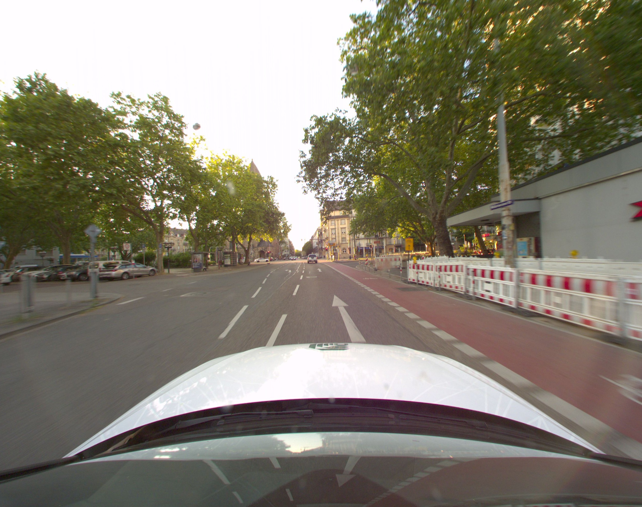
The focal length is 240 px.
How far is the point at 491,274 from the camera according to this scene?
22.8 feet

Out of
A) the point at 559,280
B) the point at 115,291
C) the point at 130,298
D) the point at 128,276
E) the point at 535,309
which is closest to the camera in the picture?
the point at 559,280

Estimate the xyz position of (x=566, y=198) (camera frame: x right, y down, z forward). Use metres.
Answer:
(9.36, -2.05, 9.32)

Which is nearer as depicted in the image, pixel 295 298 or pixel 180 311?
pixel 180 311

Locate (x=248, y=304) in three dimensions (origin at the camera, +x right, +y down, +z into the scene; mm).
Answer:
(-2391, 1601, 7496)

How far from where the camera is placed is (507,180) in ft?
29.5

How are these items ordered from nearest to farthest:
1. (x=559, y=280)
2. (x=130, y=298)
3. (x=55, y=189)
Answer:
(x=559, y=280), (x=130, y=298), (x=55, y=189)

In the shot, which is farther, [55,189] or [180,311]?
[55,189]

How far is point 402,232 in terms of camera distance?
4428 cm

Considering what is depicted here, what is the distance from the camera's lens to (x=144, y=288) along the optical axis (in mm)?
13012

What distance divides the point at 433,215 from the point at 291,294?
1266 cm

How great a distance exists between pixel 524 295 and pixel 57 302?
49.6ft

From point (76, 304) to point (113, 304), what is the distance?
43.7 inches

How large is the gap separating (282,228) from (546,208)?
5193cm

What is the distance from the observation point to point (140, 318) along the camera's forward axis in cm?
615

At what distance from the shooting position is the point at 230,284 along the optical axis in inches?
510

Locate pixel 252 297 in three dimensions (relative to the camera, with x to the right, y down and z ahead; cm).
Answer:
(-266, 163, 870)

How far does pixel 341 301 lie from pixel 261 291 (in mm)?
3933

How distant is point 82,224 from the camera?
36187 mm

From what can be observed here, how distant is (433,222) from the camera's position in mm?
17551

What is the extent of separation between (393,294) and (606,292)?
525 centimetres

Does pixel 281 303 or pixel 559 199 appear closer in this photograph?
pixel 281 303

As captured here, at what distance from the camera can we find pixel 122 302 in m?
8.79
